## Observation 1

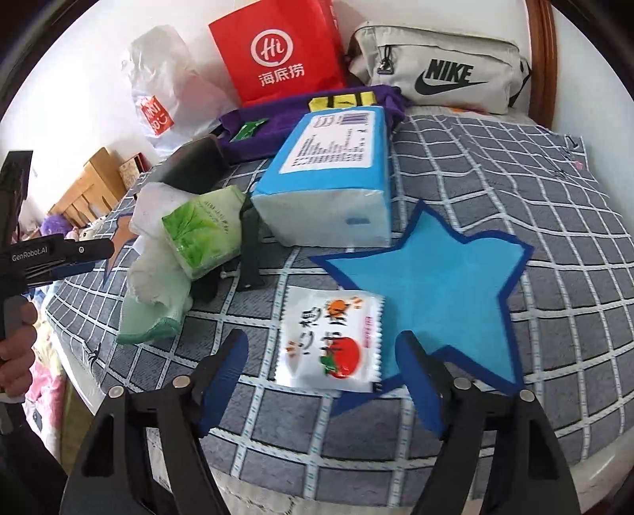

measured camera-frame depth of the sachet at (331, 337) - 5 inches
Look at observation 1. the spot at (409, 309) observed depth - 5 inches
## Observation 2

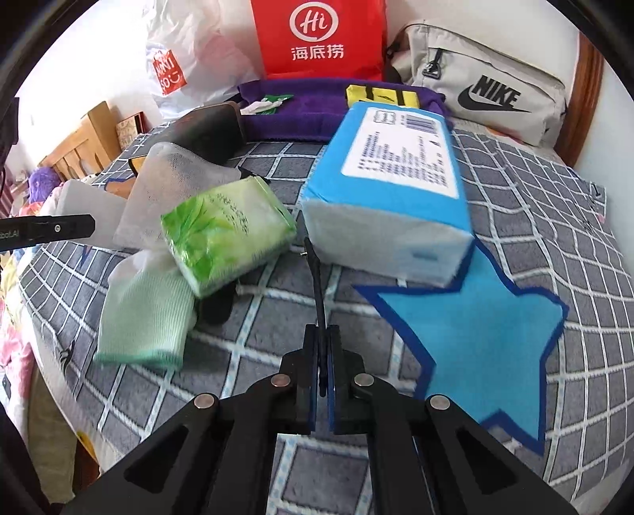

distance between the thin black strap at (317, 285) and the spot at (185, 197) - 5 inches
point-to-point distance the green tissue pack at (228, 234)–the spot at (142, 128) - 35 inches
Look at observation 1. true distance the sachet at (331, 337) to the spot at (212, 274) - 5 inches
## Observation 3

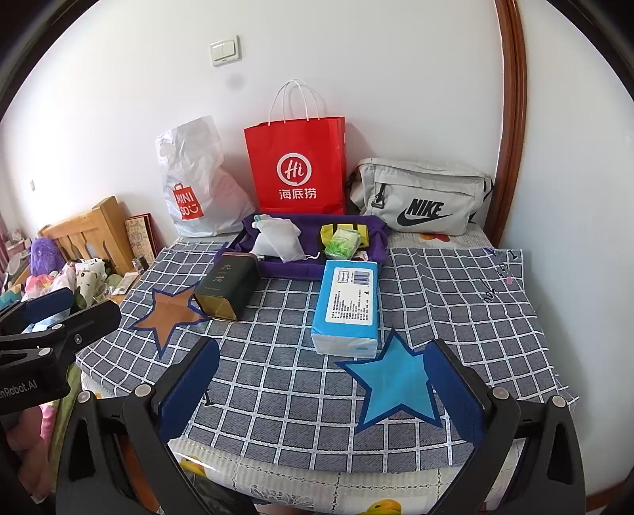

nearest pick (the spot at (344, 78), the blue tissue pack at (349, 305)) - the blue tissue pack at (349, 305)
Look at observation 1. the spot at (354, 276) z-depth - 6 inches
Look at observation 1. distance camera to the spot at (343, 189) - 5 inches
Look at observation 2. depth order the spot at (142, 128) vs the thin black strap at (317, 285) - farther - the spot at (142, 128)
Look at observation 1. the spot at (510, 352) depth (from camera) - 4 inches
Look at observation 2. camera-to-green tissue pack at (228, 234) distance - 5 inches
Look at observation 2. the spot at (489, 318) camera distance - 5 inches
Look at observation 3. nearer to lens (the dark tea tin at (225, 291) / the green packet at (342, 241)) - the dark tea tin
